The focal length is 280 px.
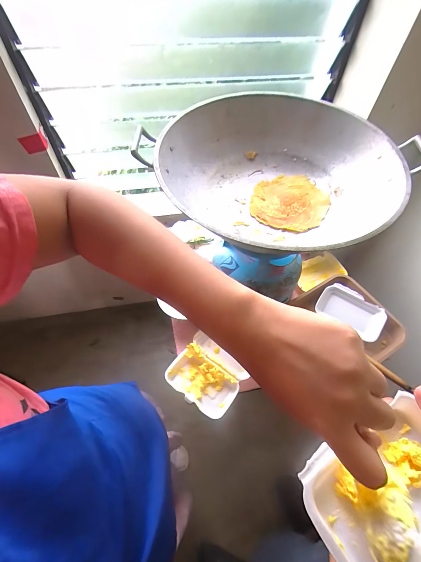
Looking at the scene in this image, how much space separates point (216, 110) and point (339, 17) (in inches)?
37.46

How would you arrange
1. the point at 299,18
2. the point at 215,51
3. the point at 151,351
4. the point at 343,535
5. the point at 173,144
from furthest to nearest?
1. the point at 151,351
2. the point at 299,18
3. the point at 215,51
4. the point at 173,144
5. the point at 343,535

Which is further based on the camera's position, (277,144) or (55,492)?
(277,144)

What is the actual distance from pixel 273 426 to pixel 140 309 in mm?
863

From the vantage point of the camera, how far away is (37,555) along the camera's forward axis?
0.166m

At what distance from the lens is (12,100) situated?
2.024 feet

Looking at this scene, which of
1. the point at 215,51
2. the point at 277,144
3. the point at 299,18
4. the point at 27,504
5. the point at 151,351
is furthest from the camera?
the point at 151,351

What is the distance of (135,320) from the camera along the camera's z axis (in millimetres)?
1489

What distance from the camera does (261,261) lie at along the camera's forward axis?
0.647 m

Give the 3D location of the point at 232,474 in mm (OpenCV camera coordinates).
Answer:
(90, 795, 1123)

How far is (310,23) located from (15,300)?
1.639 meters

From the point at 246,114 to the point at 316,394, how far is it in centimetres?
67.5

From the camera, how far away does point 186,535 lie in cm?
102.3

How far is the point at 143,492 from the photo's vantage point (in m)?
0.450

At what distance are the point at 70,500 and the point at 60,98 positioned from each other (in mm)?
901

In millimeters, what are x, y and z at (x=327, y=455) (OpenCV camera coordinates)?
(108, 161, 253)

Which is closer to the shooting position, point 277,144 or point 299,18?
point 277,144

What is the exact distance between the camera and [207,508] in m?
1.069

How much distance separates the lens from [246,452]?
1150mm

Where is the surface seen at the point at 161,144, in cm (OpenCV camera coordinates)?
(-9.5, -26.3, 53.9)

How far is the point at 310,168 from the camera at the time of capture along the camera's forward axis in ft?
2.173

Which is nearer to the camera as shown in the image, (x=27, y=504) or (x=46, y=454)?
(x=27, y=504)

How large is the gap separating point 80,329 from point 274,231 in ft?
4.115
